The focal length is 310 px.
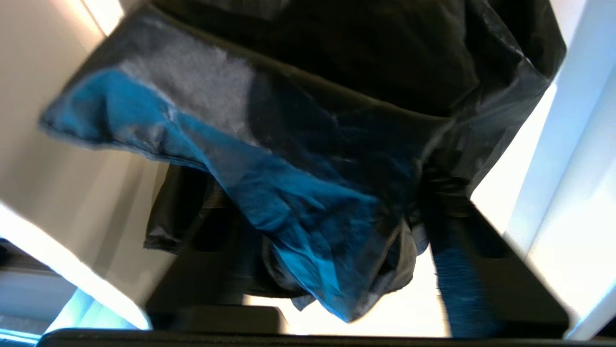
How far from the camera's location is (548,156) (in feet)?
0.600

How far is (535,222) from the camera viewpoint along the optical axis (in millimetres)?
218

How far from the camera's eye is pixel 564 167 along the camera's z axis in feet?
0.606

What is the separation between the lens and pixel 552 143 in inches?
6.94

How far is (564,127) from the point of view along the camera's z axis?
16.8 cm

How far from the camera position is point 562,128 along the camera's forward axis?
0.169 m

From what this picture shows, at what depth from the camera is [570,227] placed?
190 millimetres

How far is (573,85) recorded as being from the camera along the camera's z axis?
0.154 meters

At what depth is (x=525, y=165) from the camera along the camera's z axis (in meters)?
0.191
